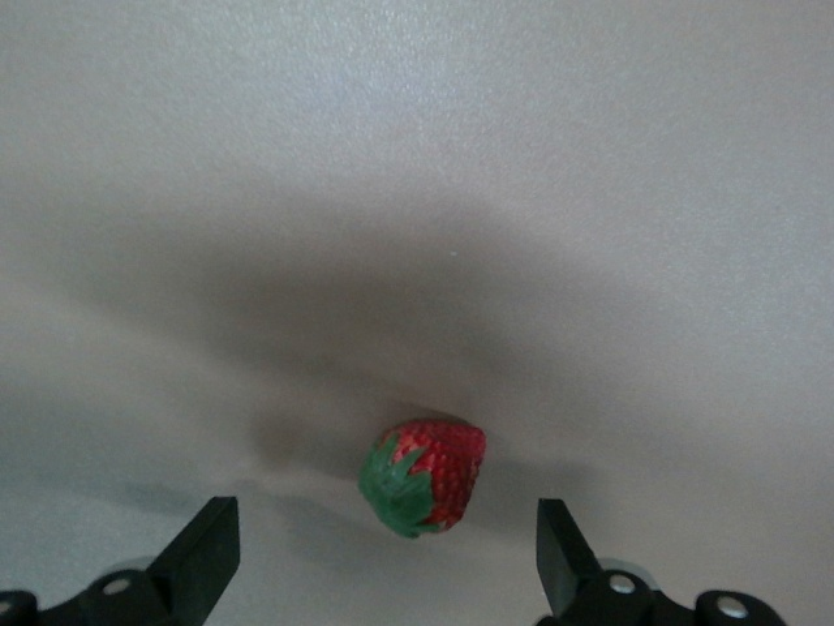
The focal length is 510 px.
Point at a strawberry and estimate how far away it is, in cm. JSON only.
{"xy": [418, 475], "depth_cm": 13.2}
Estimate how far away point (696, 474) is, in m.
0.168
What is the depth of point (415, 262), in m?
0.137
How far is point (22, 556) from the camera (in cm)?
15.3
